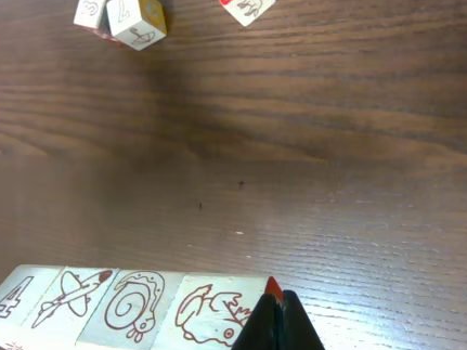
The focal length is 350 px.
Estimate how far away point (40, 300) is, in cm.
12.8
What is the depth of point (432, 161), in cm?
19.8
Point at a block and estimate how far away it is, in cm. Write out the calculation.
Pixel: (135, 14)
Edges: (109, 24), (165, 24)
Size in pixels = 165 - 109 = 56 px
Physical size ≈ 4.0 cm
Distance = focal length · physical size / size in pixels = 350 · 4.0 / 56 = 25.0 cm
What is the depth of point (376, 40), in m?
0.212
